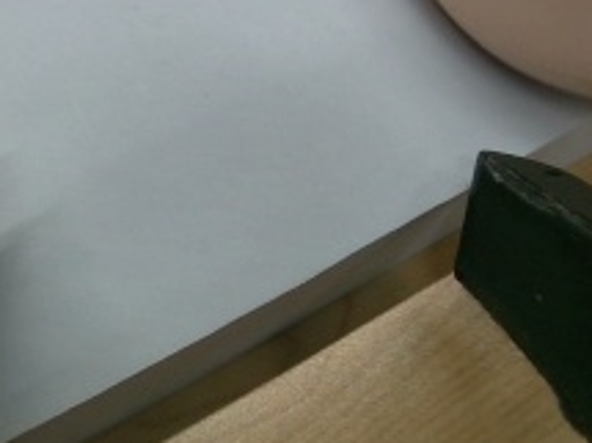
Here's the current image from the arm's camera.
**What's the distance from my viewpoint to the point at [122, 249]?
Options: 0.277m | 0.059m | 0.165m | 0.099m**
0.099m

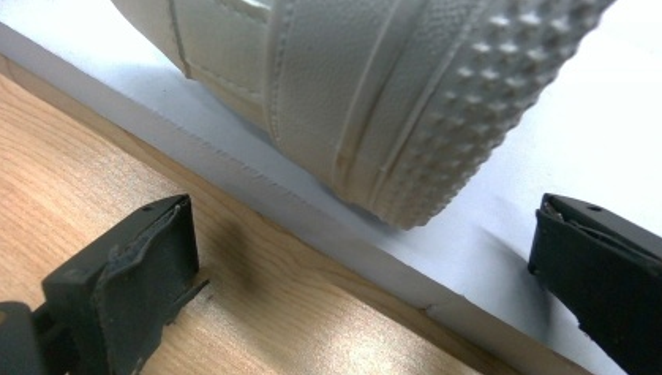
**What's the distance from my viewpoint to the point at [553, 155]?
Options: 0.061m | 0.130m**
0.130m

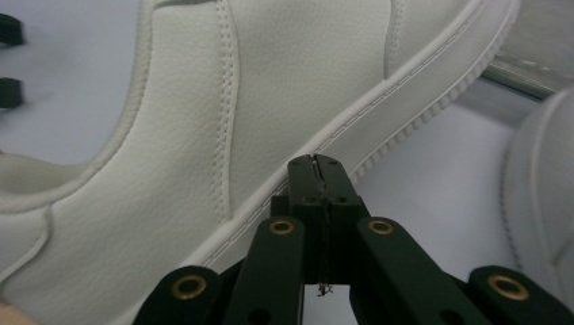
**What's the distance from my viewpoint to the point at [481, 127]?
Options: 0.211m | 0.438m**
0.211m

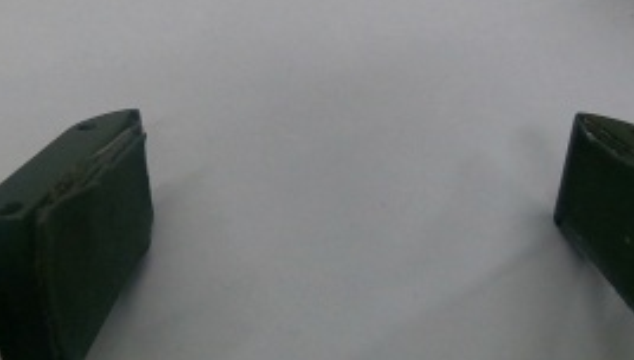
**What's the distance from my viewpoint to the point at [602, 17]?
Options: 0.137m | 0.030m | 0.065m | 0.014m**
0.137m

